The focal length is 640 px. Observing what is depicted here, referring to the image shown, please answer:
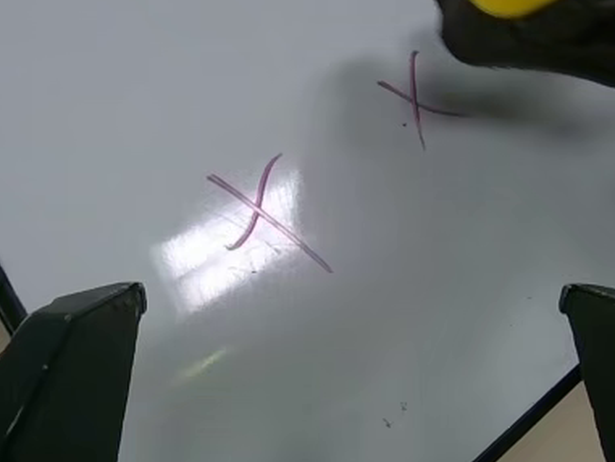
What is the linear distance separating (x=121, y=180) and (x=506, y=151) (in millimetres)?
132

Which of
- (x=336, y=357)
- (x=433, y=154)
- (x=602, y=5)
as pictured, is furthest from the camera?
(x=433, y=154)

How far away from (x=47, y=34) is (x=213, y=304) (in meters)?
0.089

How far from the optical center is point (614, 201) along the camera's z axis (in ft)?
0.779

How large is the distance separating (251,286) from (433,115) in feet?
0.296

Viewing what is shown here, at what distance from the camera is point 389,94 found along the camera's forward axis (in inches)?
8.45

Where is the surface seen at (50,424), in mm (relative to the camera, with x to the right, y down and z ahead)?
(-27, 21, 67)

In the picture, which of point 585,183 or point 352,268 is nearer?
point 352,268

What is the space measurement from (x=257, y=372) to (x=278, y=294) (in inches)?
0.89

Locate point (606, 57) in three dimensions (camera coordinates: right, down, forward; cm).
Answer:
(7.9, -4.6, 16.9)

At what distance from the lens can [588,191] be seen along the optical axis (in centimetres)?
23.4

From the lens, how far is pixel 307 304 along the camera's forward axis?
0.181m

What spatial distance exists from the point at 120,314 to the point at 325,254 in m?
0.099

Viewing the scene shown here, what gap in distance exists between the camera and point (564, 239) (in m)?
0.223

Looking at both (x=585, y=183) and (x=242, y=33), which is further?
(x=585, y=183)

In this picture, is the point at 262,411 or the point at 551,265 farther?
the point at 551,265

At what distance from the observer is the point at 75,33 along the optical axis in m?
0.181

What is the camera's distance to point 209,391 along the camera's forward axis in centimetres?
16.4

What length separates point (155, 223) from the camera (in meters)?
0.172

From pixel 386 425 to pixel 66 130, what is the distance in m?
0.120

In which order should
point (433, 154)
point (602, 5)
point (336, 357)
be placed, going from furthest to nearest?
point (433, 154) → point (336, 357) → point (602, 5)

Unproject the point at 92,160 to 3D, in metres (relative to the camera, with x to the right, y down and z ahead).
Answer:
(-0.058, -0.019, 0.171)

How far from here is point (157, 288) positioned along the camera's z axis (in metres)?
0.167
